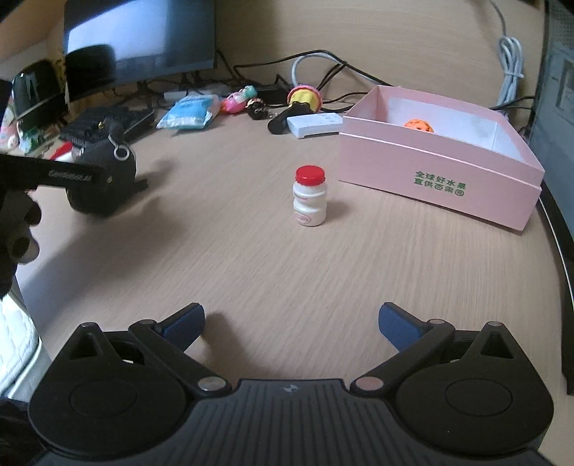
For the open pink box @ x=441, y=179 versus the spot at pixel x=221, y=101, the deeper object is the spot at pixel x=221, y=101.
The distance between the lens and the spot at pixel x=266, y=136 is 34.8 cm.
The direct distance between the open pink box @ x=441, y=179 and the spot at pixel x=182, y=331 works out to 22.8 cm.
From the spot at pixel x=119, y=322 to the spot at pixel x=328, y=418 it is 16.8 cm.
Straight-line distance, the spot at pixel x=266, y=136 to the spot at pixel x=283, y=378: 31.2 cm.
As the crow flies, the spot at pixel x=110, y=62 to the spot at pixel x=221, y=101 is 43.1 cm.
